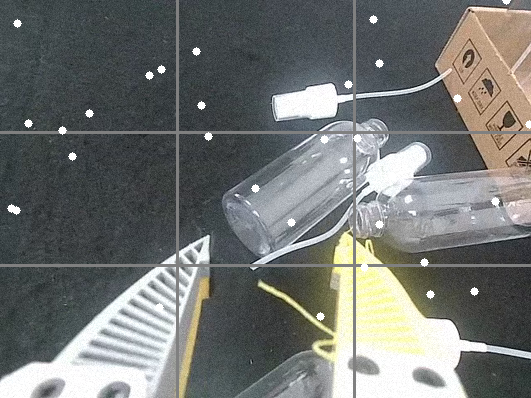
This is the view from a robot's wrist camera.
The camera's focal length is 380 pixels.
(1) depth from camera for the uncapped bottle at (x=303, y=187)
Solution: Approximately 19.4 cm
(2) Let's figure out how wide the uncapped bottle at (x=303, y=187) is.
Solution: Approximately 4.1 cm
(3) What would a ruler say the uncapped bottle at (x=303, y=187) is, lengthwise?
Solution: Approximately 11.1 cm
